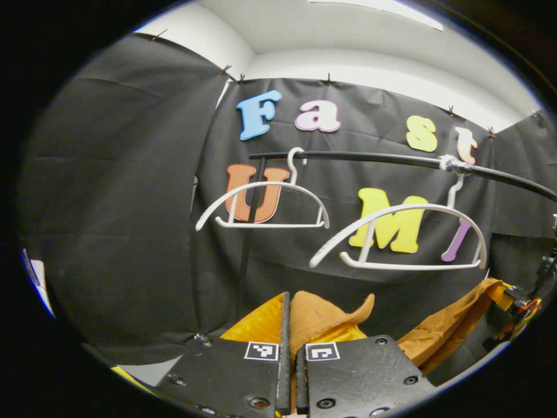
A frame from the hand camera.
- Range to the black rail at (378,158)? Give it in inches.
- 10.5 inches
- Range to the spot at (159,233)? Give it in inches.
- 29.9 inches
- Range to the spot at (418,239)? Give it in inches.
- 25.5 inches
